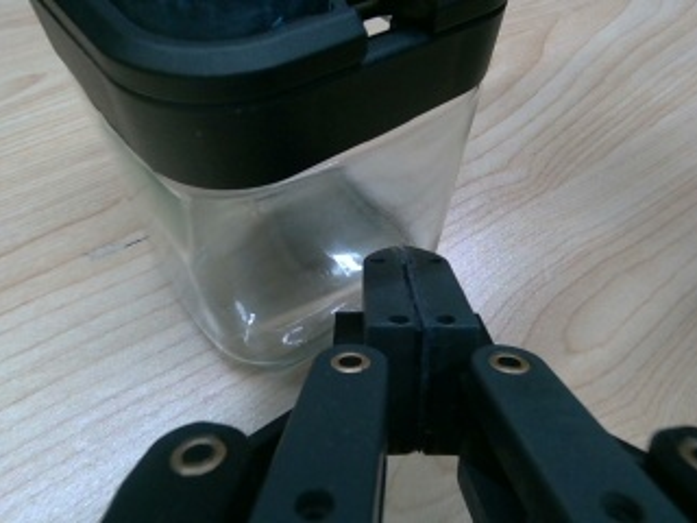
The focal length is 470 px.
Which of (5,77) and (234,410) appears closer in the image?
(234,410)

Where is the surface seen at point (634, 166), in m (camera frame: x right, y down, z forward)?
(0.115, -0.038, 0.185)

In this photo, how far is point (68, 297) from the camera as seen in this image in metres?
0.139

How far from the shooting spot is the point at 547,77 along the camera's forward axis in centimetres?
22.4

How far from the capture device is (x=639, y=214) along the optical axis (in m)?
0.169

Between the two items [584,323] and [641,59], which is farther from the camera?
[641,59]

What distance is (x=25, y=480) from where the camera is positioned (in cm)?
10.8

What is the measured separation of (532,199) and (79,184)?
16.3 centimetres

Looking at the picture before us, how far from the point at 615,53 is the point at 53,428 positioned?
0.288 m

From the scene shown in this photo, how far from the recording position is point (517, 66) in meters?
0.228

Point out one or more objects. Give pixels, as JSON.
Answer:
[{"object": "black lid", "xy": [264, 75]}]

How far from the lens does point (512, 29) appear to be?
9.91 inches

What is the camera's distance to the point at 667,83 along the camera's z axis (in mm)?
224

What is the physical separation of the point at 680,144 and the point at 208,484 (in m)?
0.224

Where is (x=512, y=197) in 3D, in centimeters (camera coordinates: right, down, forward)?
(6.0, -2.4, 17.2)

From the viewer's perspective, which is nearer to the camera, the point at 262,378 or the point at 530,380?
the point at 530,380

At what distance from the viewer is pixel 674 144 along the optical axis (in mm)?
195

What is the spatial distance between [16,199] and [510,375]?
0.171m
